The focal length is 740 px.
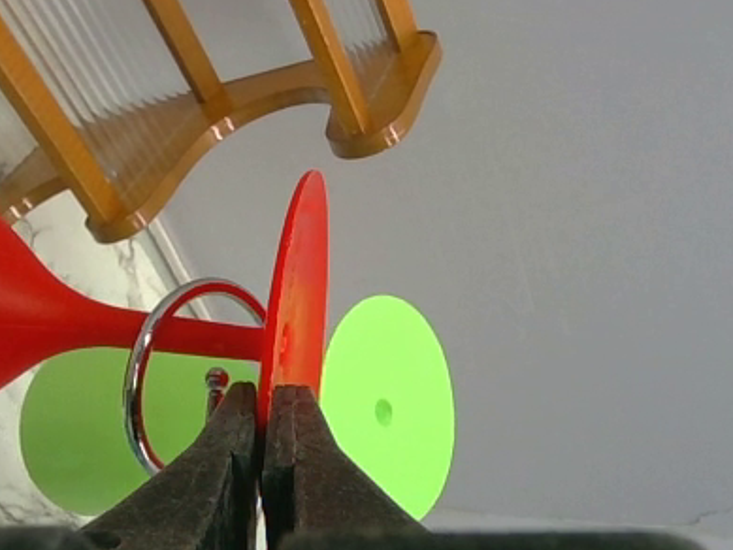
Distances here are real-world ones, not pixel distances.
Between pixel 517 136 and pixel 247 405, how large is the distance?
1.382ft

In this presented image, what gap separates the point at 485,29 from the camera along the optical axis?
0.477m

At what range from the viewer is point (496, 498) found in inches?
29.08

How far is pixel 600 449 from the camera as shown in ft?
2.149

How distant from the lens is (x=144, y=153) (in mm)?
430

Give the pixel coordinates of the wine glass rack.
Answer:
[134,385]

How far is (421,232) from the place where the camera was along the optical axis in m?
0.581

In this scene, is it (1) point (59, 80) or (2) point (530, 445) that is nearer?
(1) point (59, 80)

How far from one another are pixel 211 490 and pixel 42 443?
24.7 cm

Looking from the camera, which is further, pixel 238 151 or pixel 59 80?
pixel 238 151

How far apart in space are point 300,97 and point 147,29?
0.114 metres

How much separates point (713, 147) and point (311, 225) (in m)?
0.393

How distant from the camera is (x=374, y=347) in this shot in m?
0.242

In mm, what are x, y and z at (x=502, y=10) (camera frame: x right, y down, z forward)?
(82, -162, 467)

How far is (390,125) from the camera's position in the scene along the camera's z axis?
34.5 centimetres

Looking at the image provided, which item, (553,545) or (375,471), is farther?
(375,471)

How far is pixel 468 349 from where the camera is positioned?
25.08 inches

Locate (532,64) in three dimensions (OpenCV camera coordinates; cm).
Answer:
(10.3, -13.2, 48.1)
